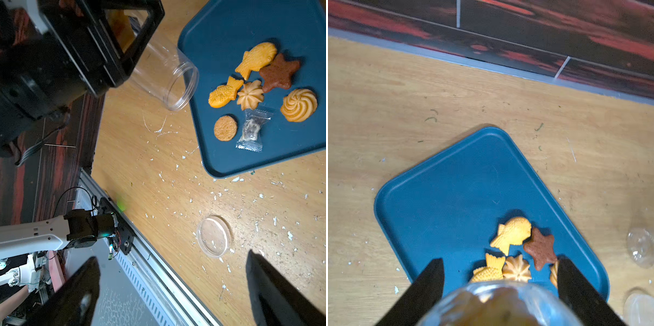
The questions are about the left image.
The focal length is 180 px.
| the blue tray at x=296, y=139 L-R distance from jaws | right: 17.2 cm |
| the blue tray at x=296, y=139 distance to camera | 25.3 cm |
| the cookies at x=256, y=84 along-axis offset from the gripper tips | 24.1 cm |
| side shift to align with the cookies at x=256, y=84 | right: 13.0 cm |
